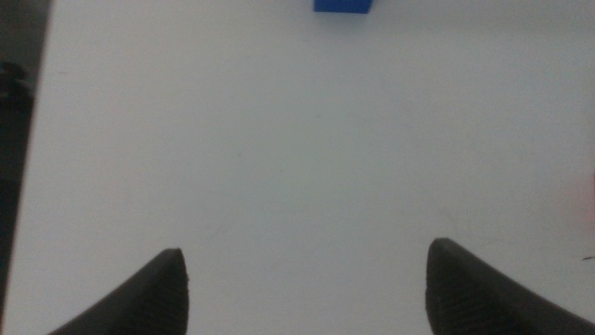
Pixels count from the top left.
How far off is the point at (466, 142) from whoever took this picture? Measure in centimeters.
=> 35.7
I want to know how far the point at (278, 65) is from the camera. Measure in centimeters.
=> 36.6
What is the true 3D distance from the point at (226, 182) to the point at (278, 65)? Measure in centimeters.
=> 11.2
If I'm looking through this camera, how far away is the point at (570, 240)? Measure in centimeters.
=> 34.1
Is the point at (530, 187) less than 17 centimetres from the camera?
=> No.
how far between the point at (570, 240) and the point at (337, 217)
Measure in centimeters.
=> 18.9
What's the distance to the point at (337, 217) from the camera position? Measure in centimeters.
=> 33.9
